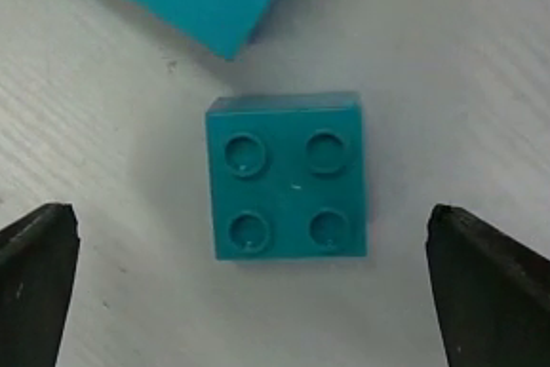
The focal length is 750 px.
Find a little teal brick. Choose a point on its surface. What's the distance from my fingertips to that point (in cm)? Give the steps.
Where the fingertips would meet: pixel (248, 221), depth ≈ 14.9 cm
Little teal brick: pixel (286, 153), depth ≈ 14.6 cm
Ahead = object depth - fingertip depth = 14.6 - 14.9 = -0.3 cm
Right of the fingertips ≈ 0.7 cm
Down from the fingertips ≈ -1.4 cm
Distance = √(ahead² + right² + down²) = √((-0.3)² + 0.7² + (-1.4)²) = 1.6 cm
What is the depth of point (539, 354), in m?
0.09
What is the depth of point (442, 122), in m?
0.16
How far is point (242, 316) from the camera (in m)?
0.17
